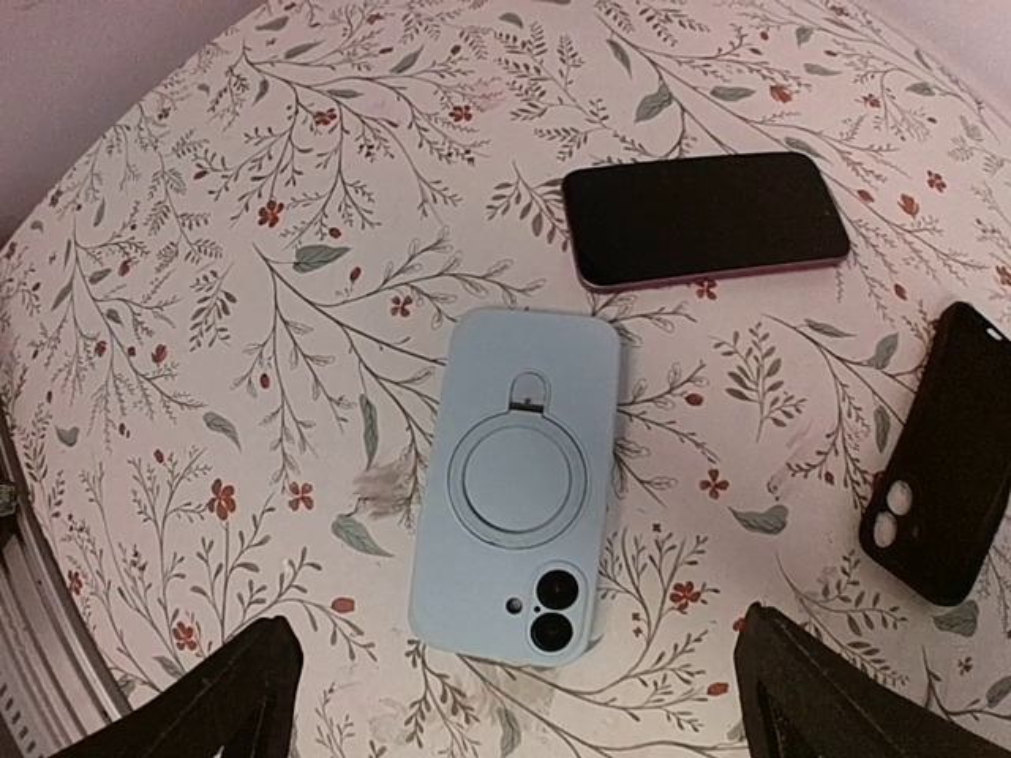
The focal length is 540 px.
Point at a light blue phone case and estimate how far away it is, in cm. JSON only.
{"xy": [514, 504], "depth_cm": 21.3}
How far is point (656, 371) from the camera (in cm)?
23.6
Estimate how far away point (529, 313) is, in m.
0.237
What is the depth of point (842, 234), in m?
0.235
